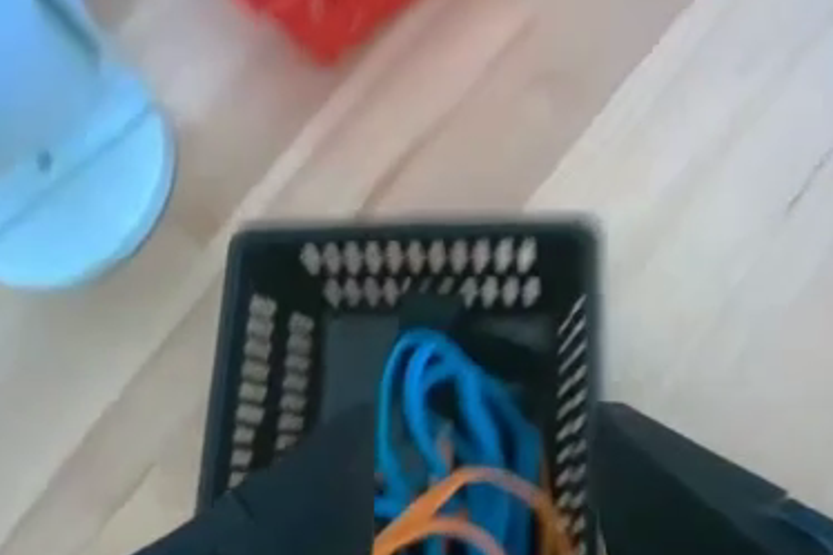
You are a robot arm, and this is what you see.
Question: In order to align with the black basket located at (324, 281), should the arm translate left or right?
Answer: The black basket located at (324, 281) is positioned to the gripper's left.

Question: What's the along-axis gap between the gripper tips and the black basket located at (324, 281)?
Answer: In the gripper's forward direction, the gap from the tips to the black basket located at (324, 281) measures 5.5 inches.

